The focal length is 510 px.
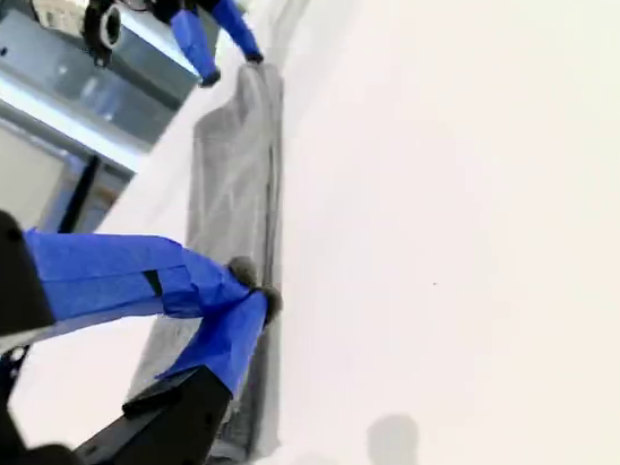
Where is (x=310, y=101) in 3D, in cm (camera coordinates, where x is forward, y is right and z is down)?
(37.2, 0.0, -9.5)

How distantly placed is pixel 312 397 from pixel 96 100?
96.86 inches

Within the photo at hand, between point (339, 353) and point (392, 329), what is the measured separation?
2.9 cm

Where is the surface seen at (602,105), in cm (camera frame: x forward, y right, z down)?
(16.5, 9.2, -4.0)

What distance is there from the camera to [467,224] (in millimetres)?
188

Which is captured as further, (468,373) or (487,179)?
(487,179)

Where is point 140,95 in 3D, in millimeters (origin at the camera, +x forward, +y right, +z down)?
(2367, -781, -632)

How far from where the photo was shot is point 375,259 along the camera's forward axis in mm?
223

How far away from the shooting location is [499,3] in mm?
239

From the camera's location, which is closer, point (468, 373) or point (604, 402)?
point (604, 402)

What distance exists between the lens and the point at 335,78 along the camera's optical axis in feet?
1.164

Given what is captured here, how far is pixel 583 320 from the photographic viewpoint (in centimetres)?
13.7

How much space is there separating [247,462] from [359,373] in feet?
0.243

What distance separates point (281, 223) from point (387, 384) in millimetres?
153

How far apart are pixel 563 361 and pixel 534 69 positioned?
116 millimetres

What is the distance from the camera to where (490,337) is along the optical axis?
15.8 centimetres

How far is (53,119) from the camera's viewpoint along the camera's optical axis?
7.339ft

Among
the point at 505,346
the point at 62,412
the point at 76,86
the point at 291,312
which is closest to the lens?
the point at 505,346

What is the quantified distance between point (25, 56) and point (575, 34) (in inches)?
98.36

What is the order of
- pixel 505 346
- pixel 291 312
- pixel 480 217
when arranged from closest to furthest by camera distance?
1. pixel 505 346
2. pixel 480 217
3. pixel 291 312

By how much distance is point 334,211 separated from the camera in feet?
0.888

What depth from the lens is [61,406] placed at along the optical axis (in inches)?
18.86
